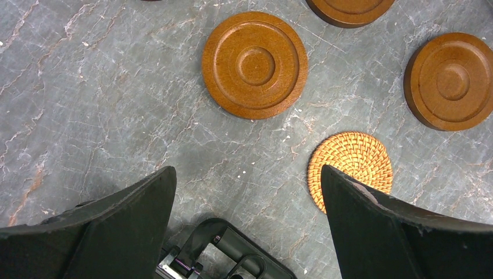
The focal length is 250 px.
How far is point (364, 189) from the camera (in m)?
0.103
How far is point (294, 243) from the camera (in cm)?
27.8
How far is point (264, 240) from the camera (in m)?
0.275
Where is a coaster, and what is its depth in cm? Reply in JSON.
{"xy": [254, 57], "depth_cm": 26.2}
